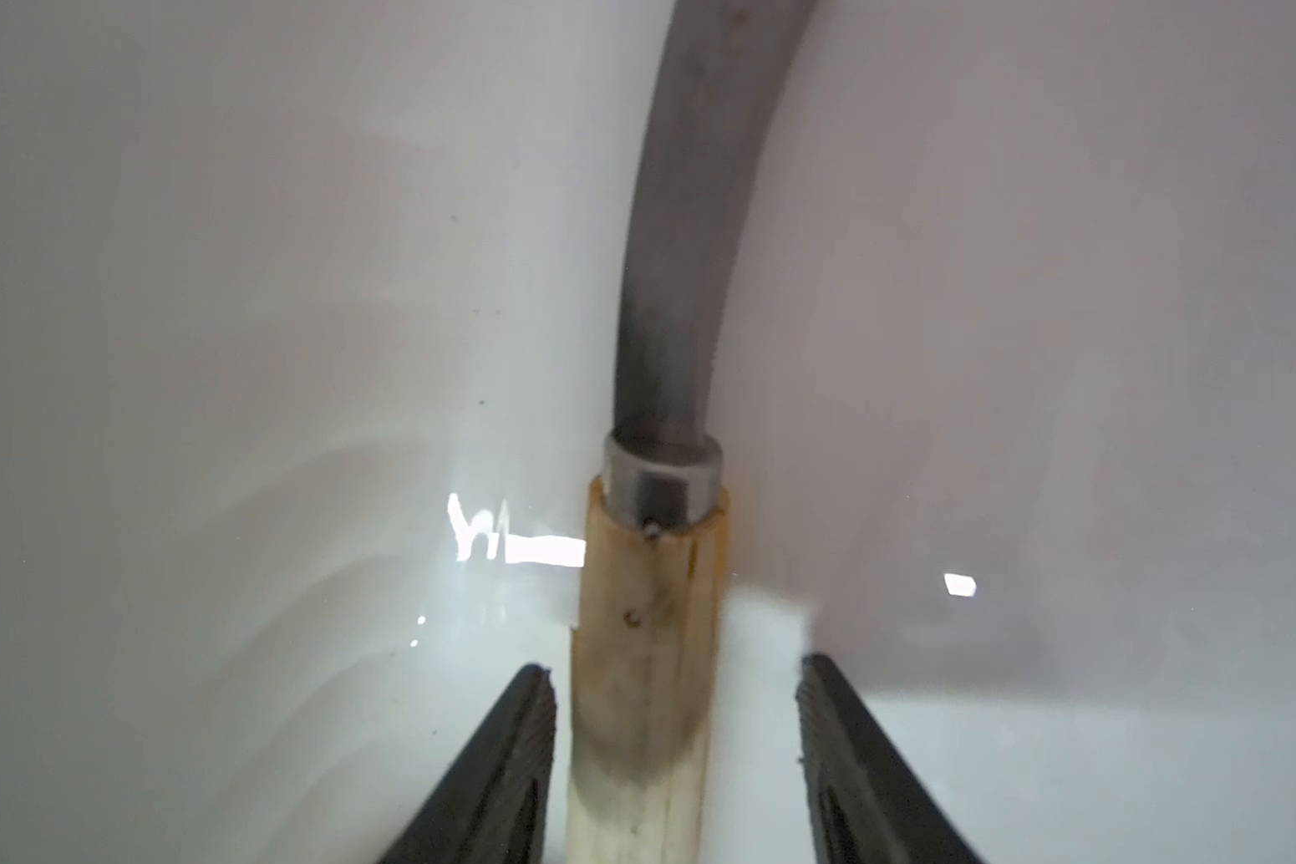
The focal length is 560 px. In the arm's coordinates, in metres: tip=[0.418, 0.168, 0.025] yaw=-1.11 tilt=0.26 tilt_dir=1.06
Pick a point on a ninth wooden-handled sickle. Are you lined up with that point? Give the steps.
Ninth wooden-handled sickle: pixel (648, 603)
Spot straight below the gripper: (682, 699)
Gap right in the image ≈ -0.001 m
Gap up in the image ≈ 0.029 m
Image right, in the arm's axes = (cos(yaw), sin(yaw)) = (cos(-1.11), sin(-1.11)) = (0.445, -0.896)
Image up, in the arm's axes = (-sin(yaw), cos(yaw)) = (0.896, 0.445)
Move = gap right × image right + gap up × image up = -0.001 × (0.445, -0.896) + 0.029 × (0.896, 0.445) = (0.026, 0.014) m
Goal = tip + move = (0.418, 0.168) + (0.026, 0.014) = (0.444, 0.182) m
Distance to move = √(0.026² + 0.014²) = 0.030 m
Lined up (within 0.02 m)? 0.030 ≥ 0.02, so no
